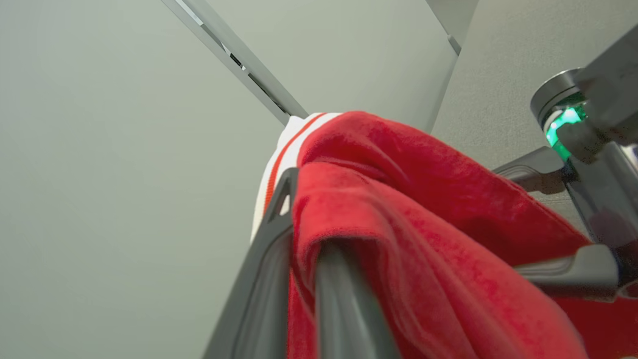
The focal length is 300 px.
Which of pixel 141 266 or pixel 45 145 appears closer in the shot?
pixel 45 145

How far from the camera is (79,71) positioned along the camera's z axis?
49.7 centimetres

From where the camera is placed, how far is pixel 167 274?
1.846ft

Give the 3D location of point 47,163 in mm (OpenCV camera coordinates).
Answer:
(-462, -27, 452)

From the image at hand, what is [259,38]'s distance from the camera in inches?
30.11

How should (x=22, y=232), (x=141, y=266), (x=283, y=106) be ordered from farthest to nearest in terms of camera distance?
(x=283, y=106)
(x=141, y=266)
(x=22, y=232)

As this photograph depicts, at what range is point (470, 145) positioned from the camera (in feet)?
1.986

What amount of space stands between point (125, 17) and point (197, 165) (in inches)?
13.14

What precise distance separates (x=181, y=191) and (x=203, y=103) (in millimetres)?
208

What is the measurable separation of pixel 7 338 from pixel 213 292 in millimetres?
346

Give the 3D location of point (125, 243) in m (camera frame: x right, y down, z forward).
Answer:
(-0.363, 0.120, 0.521)

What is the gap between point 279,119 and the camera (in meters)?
0.782

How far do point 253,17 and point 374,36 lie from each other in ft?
1.555

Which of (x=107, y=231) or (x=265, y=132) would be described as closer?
(x=107, y=231)

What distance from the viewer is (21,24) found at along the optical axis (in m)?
0.442

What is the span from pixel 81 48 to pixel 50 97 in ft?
0.369

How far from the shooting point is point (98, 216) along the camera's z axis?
0.495 meters

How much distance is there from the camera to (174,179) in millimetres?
595

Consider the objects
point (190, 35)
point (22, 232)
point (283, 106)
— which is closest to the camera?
point (22, 232)

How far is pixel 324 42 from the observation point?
35.64 inches

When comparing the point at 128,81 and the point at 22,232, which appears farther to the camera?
the point at 128,81

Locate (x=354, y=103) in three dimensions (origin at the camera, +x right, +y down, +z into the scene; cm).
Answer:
(11.3, -24.4, 95.3)

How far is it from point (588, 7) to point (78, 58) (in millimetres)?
1006
